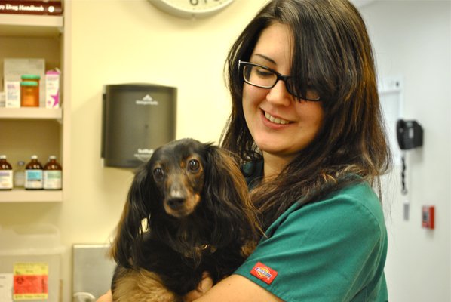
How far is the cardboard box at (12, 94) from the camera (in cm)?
218.4
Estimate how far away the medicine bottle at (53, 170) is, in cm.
220.9
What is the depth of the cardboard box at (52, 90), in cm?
219.5
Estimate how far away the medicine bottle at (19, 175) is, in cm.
228.9
